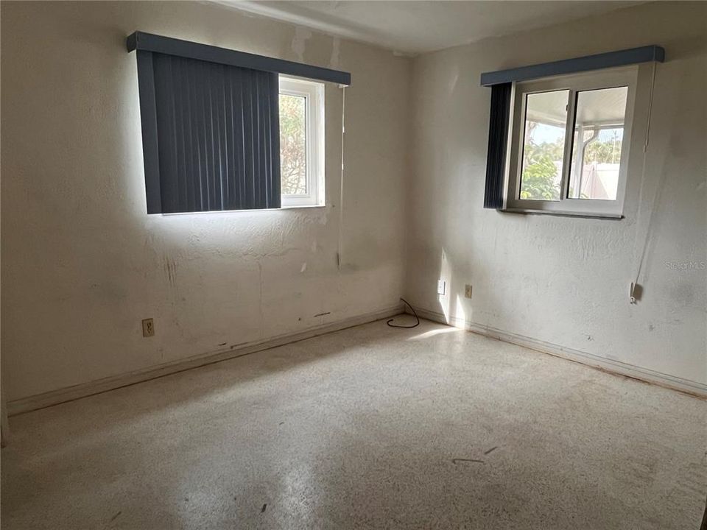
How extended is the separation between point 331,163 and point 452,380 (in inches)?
70.3

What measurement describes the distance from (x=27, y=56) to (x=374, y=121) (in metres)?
2.31

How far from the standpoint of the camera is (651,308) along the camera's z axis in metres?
2.82

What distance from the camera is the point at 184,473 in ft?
6.30

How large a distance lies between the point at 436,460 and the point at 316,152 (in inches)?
90.2

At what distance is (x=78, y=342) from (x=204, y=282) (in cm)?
76

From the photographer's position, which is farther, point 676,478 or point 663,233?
point 663,233

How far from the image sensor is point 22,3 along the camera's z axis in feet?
7.13

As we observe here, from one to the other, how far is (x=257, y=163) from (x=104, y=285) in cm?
115

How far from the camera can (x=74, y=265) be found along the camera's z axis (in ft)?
8.02

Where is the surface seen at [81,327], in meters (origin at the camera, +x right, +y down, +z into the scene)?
(-1.46, 0.34, 2.51)

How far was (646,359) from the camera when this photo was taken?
113 inches

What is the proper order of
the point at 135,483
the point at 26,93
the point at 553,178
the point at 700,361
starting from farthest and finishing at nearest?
the point at 553,178
the point at 700,361
the point at 26,93
the point at 135,483

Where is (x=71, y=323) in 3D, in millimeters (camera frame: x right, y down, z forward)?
(-1494, 310, 2475)

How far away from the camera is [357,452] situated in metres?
2.08

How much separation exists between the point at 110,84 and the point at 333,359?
208 cm

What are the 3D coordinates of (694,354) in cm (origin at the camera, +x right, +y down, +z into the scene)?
(196, 51, 268)

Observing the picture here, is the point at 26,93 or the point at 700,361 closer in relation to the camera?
the point at 26,93

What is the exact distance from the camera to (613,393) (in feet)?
8.89

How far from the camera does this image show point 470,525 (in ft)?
5.46

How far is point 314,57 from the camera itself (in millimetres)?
3266

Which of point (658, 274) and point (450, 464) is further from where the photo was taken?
point (658, 274)

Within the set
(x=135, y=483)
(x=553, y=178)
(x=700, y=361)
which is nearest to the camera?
(x=135, y=483)
